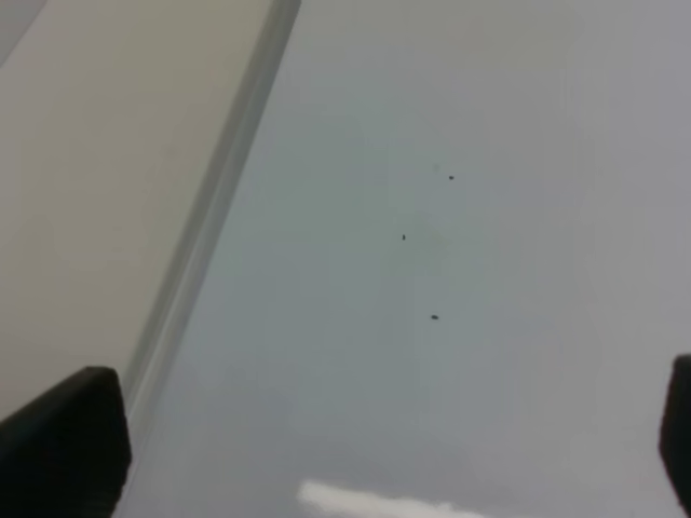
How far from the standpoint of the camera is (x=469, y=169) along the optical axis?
1.501 ft

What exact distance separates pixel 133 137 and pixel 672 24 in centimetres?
43.4

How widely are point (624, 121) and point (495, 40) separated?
119 mm

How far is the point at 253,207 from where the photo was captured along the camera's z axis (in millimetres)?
438

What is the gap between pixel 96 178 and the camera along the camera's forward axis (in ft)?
1.461

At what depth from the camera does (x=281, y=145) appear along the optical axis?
18.47 inches

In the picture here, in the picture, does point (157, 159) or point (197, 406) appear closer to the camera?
point (197, 406)

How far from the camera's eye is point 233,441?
0.342 m

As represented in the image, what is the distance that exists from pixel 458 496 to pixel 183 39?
0.399 meters

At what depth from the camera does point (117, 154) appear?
459 millimetres

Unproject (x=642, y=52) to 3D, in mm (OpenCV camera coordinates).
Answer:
(233, -159, 518)

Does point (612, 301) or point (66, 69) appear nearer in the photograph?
point (612, 301)

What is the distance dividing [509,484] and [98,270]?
0.264m

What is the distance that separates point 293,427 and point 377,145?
215mm

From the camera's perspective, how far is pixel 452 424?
0.356 meters

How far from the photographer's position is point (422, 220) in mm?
436

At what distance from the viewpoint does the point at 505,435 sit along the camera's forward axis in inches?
13.97

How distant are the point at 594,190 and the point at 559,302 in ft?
0.304

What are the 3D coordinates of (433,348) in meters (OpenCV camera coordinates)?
(0.052, 0.054, 0.384)

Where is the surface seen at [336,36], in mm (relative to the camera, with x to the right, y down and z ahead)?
(-6, -176, 529)

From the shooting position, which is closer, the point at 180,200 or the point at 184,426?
the point at 184,426
